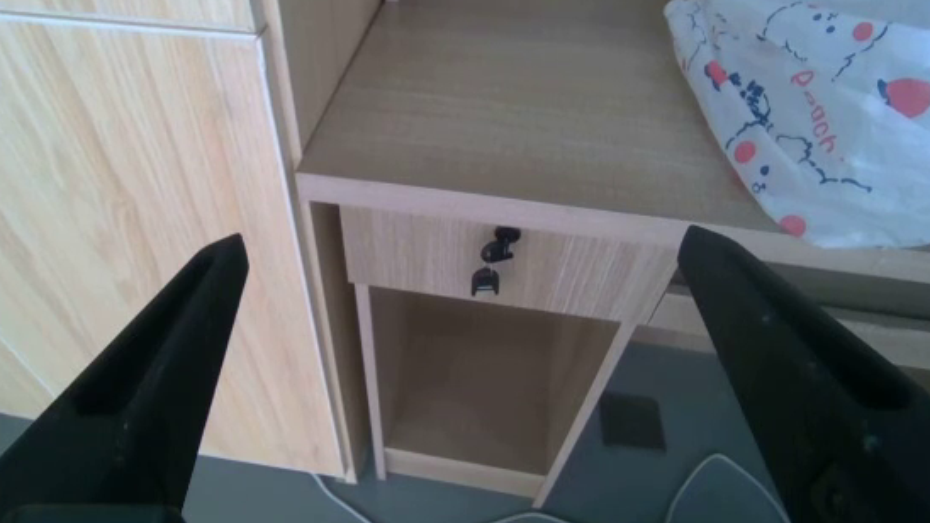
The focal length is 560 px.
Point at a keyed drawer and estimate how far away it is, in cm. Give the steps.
Pixel: (572, 274)
Edges: (346, 243), (663, 287)
Span in pixels = √((663 - 346)² + (287 - 243)²) = 320 px
Actual span ≈ 29.0 cm
Distance = focal length × actual span / span in pixels = 560 × 29.0 / 320 = 50.8 cm
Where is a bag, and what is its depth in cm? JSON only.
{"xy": [818, 67], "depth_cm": 37.2}
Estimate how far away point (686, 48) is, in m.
0.504
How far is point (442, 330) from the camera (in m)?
1.047
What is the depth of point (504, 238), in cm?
47.1
